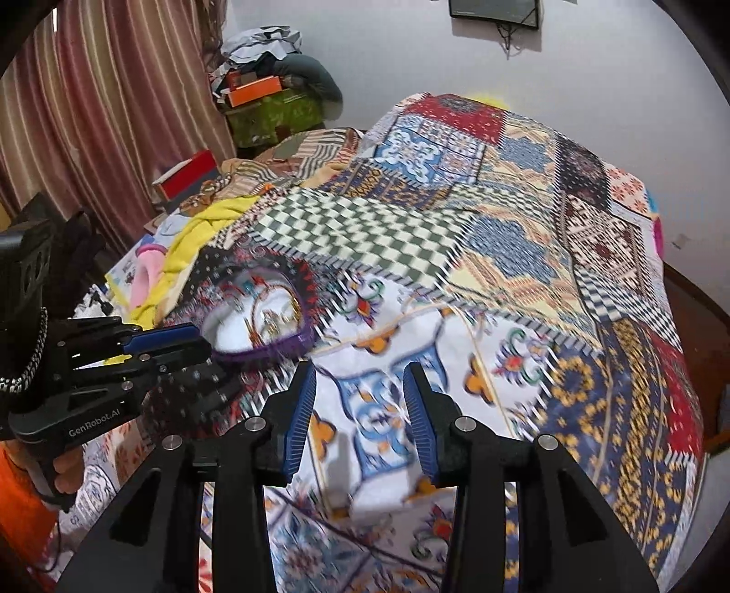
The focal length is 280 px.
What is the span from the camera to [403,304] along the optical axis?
23.2cm

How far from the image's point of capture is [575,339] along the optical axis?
187 millimetres

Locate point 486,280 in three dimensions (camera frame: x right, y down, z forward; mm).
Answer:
(121, -20, 241)

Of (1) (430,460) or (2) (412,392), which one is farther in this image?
(2) (412,392)

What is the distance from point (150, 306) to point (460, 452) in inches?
21.44

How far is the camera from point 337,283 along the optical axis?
27.1cm

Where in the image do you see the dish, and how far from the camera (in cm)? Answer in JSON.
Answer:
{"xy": [260, 319], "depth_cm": 23.9}

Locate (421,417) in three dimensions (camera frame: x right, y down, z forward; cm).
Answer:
(2.2, 3.9, 8.9)

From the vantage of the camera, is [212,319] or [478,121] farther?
[478,121]

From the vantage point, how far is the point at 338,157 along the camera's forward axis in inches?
35.27

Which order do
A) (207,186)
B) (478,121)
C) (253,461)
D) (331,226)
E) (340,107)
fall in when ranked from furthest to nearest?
(340,107) → (207,186) → (478,121) → (331,226) → (253,461)

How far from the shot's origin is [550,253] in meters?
0.31

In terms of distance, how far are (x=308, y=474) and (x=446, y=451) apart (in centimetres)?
14.6

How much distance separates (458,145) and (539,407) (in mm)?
550

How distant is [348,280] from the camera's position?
0.27 metres

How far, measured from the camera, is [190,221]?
1.551 feet

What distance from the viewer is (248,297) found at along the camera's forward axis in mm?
258

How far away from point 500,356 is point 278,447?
187 mm
